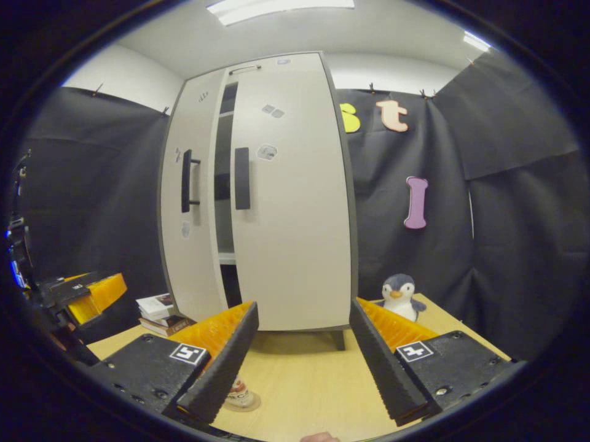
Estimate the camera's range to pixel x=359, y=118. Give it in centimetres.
92.6 cm.
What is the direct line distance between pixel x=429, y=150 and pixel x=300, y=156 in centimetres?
87.4 cm.
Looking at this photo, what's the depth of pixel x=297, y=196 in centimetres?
41.8 cm.
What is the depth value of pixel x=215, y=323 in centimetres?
10.5 cm.
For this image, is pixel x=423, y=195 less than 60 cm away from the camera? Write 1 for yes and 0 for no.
0
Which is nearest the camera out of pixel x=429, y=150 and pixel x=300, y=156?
Pixel x=300, y=156.
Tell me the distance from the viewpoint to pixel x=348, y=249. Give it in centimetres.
43.5 cm.
